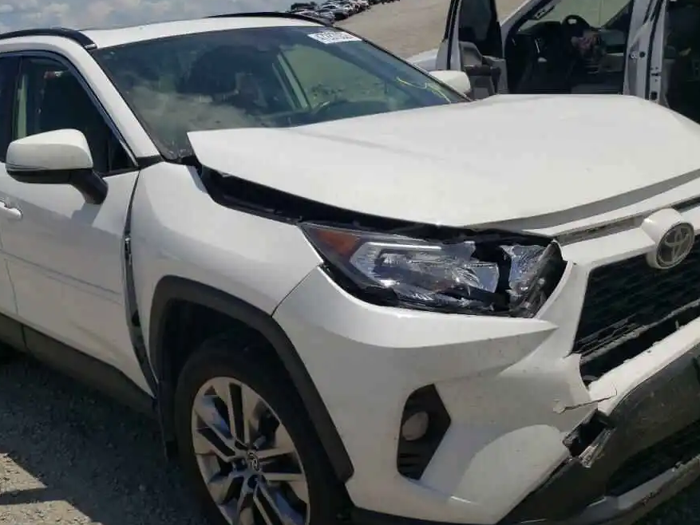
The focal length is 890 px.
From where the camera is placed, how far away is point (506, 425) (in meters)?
2.21

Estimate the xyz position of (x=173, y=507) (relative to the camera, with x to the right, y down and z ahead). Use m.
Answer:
(-0.69, 0.96, 3.41)

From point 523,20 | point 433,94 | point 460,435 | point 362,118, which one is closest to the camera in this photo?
point 460,435

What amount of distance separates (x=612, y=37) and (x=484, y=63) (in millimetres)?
1347

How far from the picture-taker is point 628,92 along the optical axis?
252 inches

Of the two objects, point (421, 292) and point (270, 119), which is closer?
point (421, 292)

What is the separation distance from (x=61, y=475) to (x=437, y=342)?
228 centimetres

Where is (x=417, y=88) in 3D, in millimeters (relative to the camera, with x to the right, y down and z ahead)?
(295, -771, 3970)

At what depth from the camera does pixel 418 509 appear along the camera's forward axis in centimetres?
231

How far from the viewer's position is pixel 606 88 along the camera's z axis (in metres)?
7.30

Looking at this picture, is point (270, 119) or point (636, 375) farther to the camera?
point (270, 119)

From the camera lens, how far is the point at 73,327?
3.52 metres

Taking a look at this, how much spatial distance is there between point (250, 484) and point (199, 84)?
1.58 meters

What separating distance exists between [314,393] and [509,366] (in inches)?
20.9

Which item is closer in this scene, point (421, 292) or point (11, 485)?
point (421, 292)

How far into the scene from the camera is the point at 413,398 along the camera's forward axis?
2239 mm

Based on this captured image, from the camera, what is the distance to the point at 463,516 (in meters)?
2.27

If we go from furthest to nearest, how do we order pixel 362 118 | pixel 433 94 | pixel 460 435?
pixel 433 94, pixel 362 118, pixel 460 435

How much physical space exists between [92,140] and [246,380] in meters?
1.31

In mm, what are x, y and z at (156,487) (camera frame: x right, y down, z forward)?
(-792, 921, 3575)

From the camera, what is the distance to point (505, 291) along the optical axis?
2.25 metres

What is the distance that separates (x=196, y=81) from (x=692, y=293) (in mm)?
1969

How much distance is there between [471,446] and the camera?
7.31 ft
